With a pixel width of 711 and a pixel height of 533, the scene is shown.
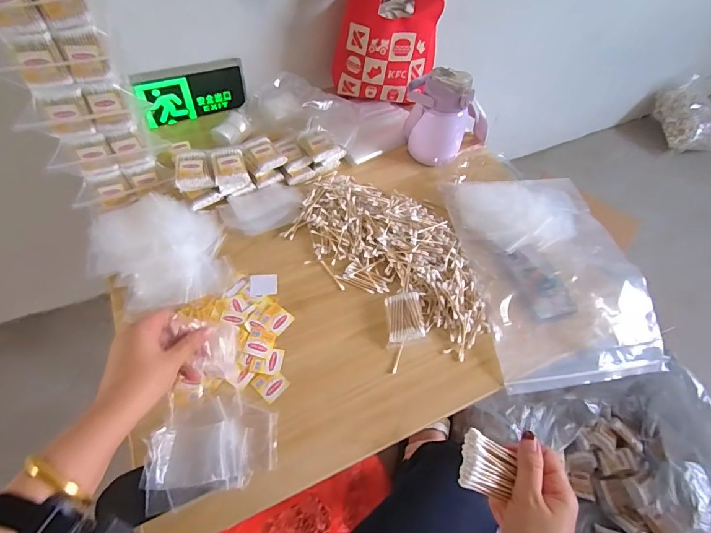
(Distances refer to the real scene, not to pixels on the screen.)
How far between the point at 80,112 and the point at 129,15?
23.9 centimetres

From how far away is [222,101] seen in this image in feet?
2.86

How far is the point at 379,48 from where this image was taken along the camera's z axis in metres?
0.81

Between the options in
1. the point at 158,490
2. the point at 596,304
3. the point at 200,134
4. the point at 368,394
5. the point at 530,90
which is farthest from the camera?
the point at 530,90

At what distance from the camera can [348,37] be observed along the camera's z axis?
2.698 ft

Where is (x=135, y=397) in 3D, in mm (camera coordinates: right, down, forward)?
(-201, 119, 375)

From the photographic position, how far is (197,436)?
0.52 meters

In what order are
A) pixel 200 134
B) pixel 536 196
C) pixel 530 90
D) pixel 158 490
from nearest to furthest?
pixel 158 490, pixel 536 196, pixel 200 134, pixel 530 90

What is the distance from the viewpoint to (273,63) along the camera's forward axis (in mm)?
871

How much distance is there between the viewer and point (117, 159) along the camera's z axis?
66.5cm

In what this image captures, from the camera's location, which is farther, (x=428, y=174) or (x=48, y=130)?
(x=428, y=174)

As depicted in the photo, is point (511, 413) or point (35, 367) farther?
point (35, 367)

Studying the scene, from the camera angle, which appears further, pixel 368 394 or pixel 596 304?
pixel 596 304

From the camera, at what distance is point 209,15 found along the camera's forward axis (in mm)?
776

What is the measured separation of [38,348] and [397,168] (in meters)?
1.10

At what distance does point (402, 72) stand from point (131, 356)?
2.459 ft

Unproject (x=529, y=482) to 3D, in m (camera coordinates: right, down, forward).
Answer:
(0.150, 0.185, 0.357)

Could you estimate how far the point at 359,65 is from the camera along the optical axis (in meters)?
0.84

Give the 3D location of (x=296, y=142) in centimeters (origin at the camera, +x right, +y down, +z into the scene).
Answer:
(-11.6, -24.6, 79.6)

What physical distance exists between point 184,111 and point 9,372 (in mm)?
866

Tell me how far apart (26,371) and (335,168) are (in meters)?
1.03

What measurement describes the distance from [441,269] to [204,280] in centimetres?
38.0

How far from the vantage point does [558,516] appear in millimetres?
341
